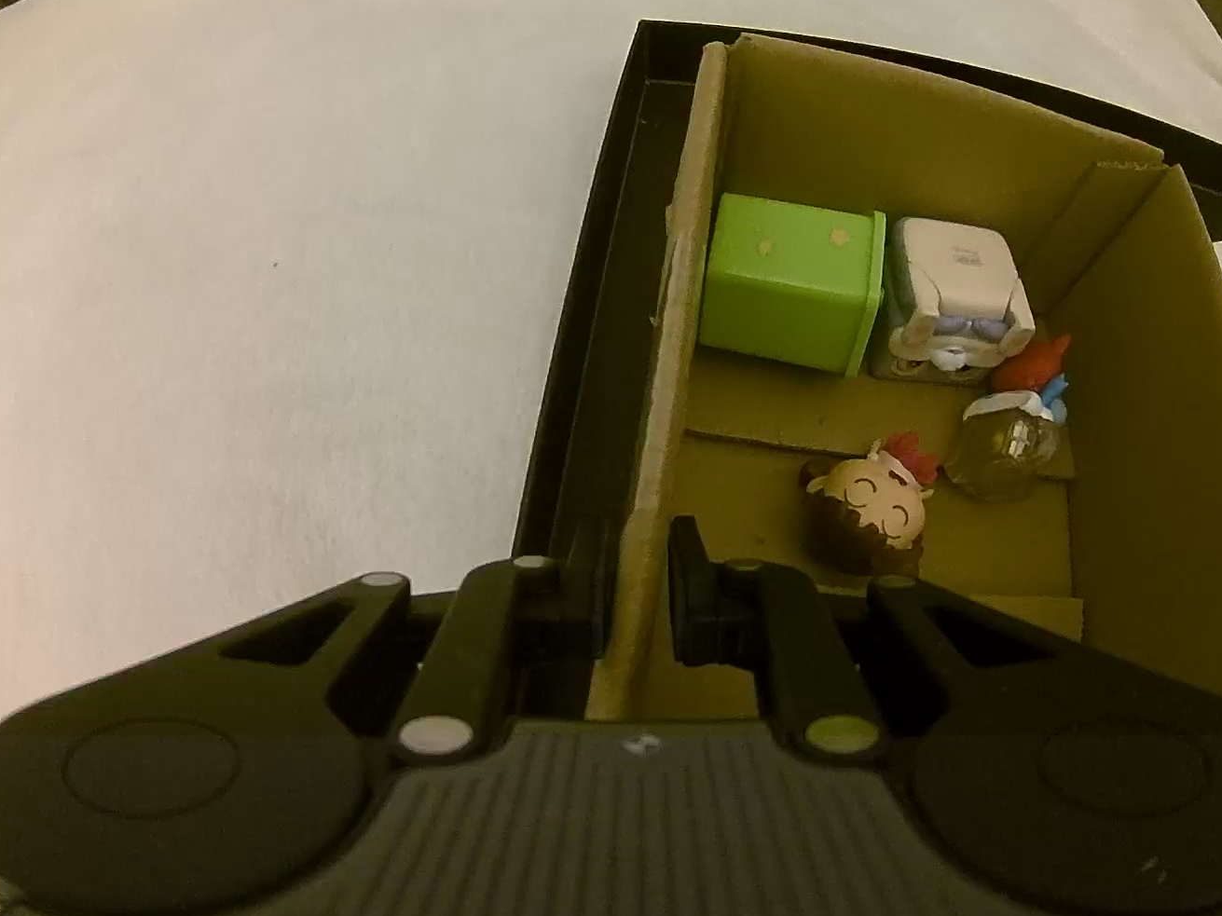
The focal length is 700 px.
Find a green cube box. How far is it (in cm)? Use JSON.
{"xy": [791, 288], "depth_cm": 18.3}
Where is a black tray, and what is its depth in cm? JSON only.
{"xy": [621, 216], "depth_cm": 27.0}
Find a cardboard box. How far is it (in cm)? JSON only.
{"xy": [1149, 549], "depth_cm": 15.6}
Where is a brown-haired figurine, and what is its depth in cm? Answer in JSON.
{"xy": [864, 502], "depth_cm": 18.1}
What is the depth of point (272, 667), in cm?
6.4
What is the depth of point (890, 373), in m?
0.215
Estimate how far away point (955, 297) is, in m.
0.192
